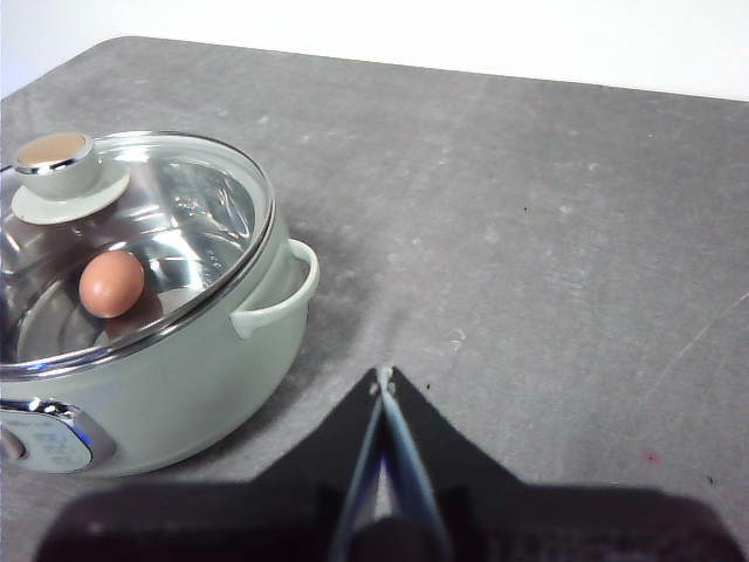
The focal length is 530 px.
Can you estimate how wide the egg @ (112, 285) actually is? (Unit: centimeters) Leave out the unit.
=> 5.1
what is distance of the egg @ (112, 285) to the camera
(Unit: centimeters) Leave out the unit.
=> 38.8
